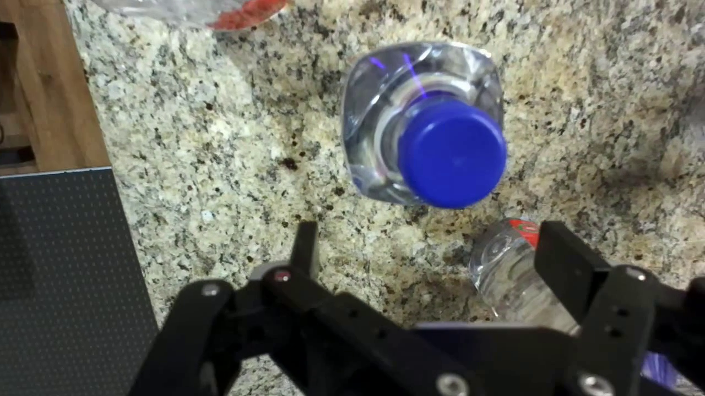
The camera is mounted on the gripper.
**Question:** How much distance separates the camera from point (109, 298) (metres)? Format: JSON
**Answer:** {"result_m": 1.304}

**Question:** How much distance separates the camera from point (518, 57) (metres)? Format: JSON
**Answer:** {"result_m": 0.274}

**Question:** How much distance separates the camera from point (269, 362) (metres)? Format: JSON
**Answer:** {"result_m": 0.325}

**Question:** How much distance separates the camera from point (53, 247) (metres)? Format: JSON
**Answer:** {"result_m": 1.244}

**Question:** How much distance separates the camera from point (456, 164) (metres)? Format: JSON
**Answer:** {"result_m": 0.109}

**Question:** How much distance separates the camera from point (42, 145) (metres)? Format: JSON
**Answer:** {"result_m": 1.147}

